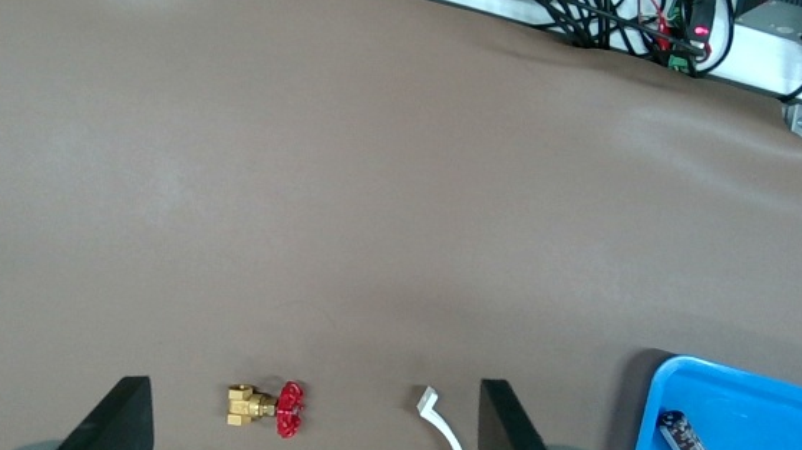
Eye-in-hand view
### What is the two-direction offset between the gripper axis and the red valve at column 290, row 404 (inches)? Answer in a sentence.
It's 1.9 inches left and 6.5 inches down in the gripper's frame.

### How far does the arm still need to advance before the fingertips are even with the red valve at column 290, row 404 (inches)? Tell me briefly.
Around 13.8 inches forward.

